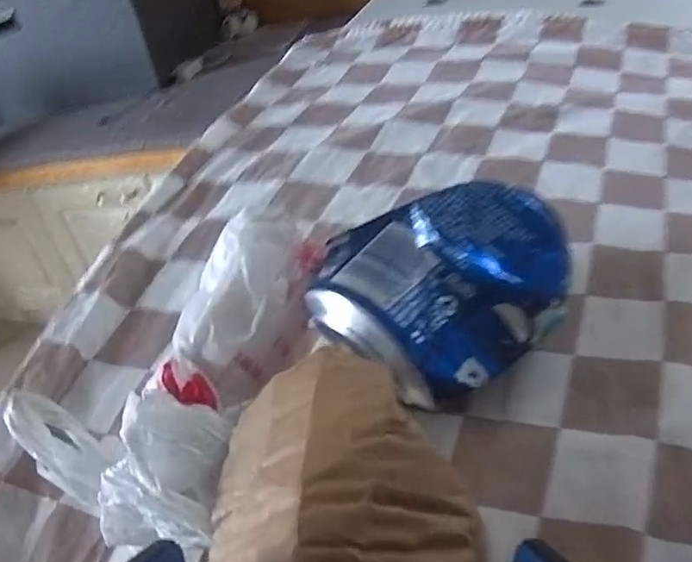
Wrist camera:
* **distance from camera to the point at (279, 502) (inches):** 6
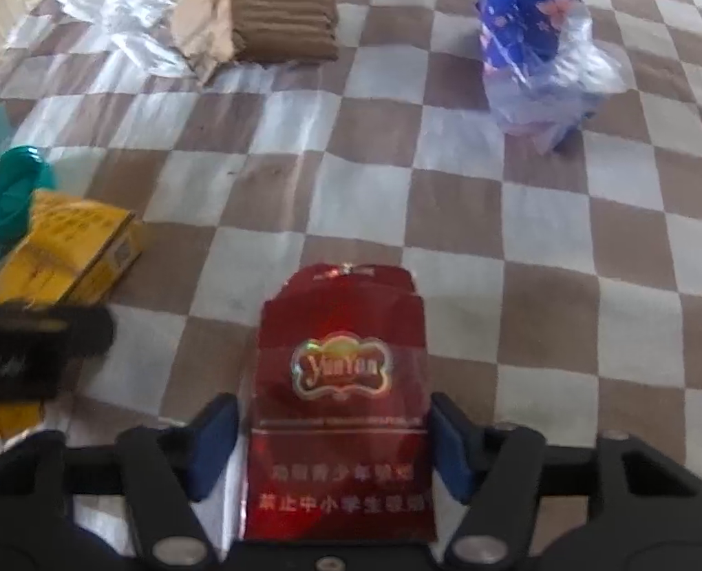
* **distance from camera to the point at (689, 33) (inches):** 10
